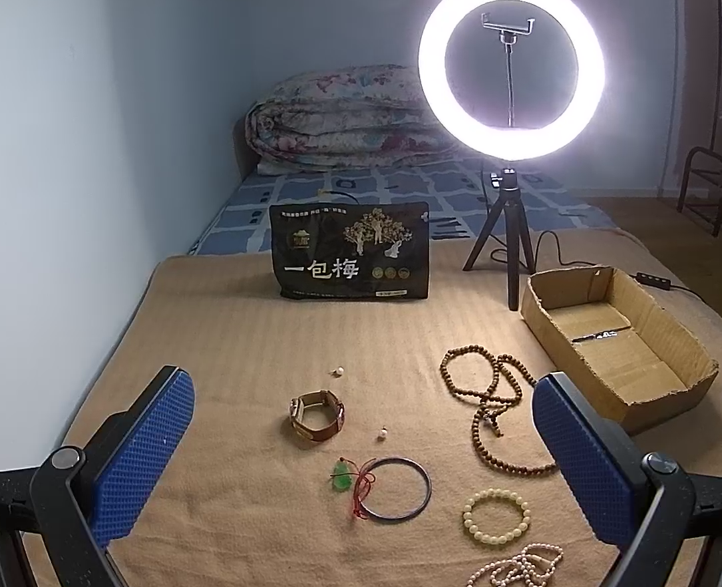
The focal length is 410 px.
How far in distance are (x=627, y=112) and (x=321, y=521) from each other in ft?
7.260

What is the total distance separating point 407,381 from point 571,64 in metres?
0.473

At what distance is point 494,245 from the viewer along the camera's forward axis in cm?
75.8

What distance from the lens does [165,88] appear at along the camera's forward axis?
69.9 centimetres

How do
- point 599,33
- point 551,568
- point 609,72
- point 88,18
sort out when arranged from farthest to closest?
point 609,72, point 599,33, point 88,18, point 551,568

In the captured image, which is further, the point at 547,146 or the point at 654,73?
the point at 654,73

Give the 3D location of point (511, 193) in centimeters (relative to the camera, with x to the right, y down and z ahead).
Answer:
(21.9, -14.3, 55.6)

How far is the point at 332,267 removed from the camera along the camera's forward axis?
61.0 centimetres

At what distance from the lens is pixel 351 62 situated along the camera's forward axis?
1485mm

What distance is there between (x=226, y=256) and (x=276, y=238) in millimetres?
195

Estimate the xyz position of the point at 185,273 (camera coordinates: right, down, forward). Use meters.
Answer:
(-0.316, -0.031, 0.695)

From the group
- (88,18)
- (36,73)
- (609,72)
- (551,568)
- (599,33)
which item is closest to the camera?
(551,568)

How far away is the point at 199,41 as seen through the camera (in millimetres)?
848

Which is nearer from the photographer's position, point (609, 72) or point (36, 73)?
point (36, 73)

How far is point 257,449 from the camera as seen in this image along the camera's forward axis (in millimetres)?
394

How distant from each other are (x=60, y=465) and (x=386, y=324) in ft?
1.689

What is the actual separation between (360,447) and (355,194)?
796 mm

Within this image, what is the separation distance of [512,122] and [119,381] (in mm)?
630

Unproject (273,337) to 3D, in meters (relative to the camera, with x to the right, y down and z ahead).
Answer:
(-0.119, 0.062, 0.554)

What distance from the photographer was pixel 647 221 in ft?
5.225

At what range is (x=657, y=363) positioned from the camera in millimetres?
434

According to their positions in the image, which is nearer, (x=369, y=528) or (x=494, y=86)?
(x=369, y=528)

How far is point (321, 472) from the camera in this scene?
371mm
